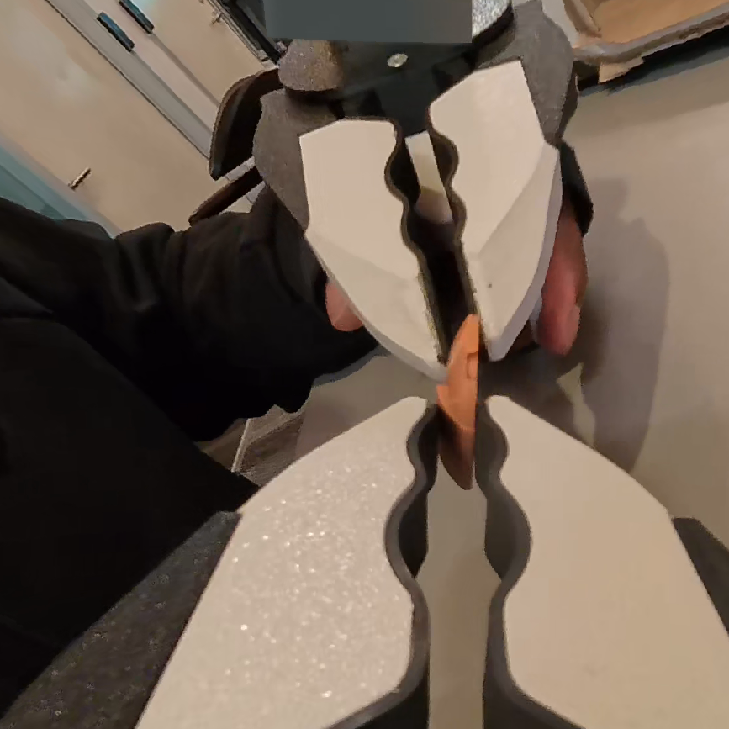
3D dist the spot at (118,297) to the spot at (339,284) = 26.5 cm
which nearer the spot at (546,482) or the spot at (49,229) = the spot at (546,482)
which farther the spot at (480,373) or the spot at (233,529) = the spot at (480,373)
range to the spot at (339,284) = 16.6 cm
